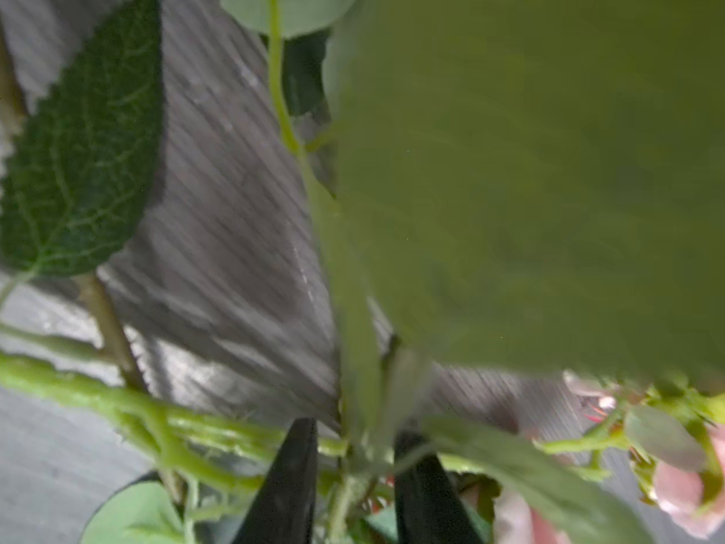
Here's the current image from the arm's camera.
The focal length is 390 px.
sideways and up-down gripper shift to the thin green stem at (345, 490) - Left: 0.1 centimeters and down: 2.0 centimeters.
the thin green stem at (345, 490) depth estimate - 10.5 centimeters.
